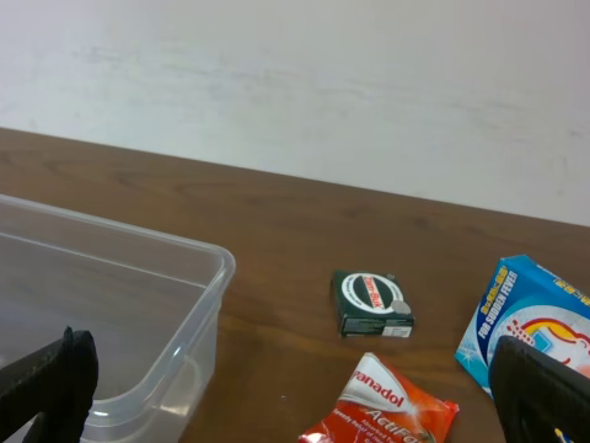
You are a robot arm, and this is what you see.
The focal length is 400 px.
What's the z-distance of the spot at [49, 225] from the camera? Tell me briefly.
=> About 11.4 inches from the camera.
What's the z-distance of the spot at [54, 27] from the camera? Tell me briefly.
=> About 23.3 inches from the camera.
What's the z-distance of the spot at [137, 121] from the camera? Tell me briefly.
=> About 25.0 inches from the camera.
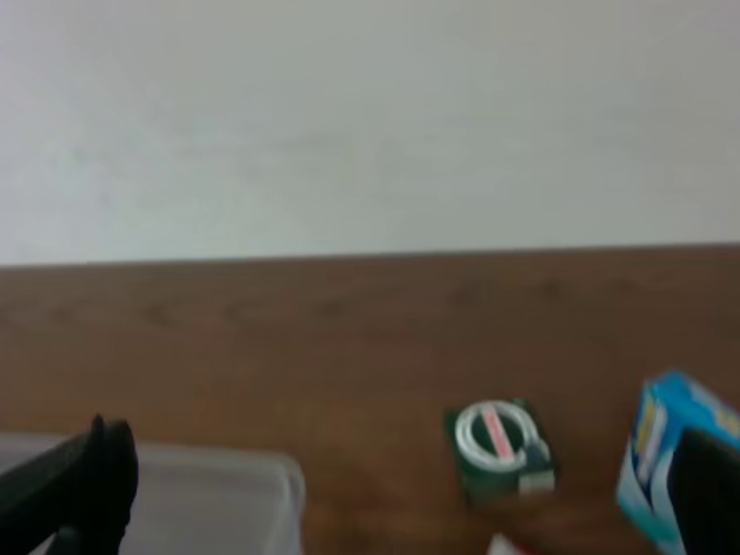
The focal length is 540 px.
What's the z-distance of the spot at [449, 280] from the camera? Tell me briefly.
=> About 22.3 inches from the camera.
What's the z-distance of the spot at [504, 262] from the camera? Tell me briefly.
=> About 22.8 inches from the camera.
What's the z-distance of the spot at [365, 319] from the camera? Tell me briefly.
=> About 21.0 inches from the camera.
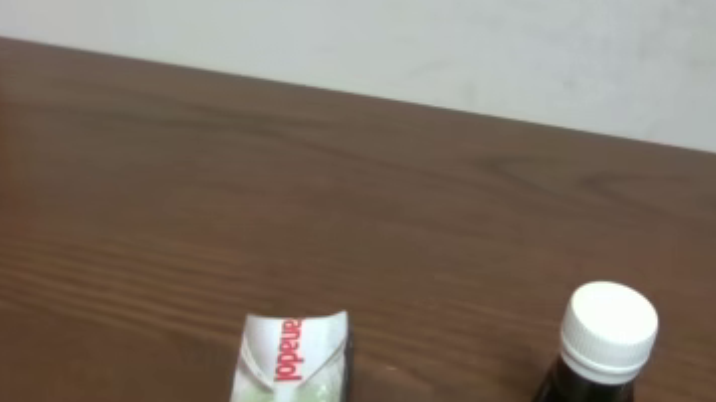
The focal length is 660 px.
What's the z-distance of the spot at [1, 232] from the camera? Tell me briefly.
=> About 17.1 inches from the camera.
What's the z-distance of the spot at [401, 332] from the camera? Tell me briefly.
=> About 14.2 inches from the camera.
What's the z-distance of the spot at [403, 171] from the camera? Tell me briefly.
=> About 20.6 inches from the camera.
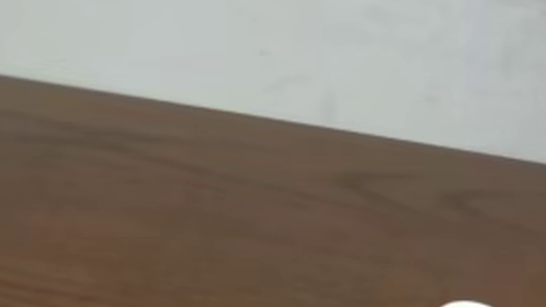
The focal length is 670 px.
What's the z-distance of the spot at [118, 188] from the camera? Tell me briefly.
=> About 19.9 inches from the camera.
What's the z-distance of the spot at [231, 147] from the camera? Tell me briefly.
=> About 23.2 inches from the camera.
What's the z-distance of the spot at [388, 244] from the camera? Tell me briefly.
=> About 18.4 inches from the camera.
